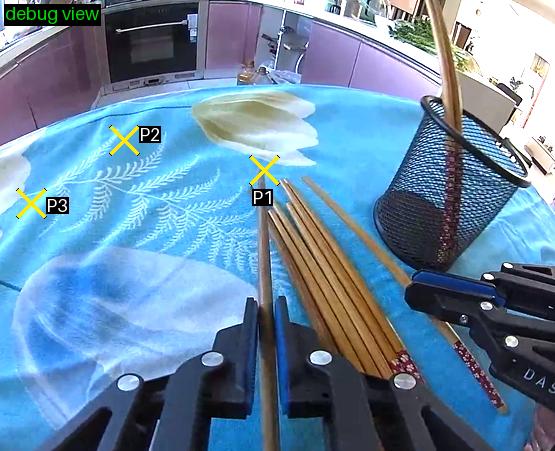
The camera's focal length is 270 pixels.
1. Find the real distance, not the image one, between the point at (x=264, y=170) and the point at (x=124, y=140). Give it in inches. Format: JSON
{"answer_in": 4.8}
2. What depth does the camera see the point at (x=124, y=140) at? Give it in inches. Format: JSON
{"answer_in": 7.7}
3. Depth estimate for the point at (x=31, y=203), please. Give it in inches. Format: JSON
{"answer_in": 5.8}
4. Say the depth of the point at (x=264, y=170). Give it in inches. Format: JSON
{"answer_in": 8.3}
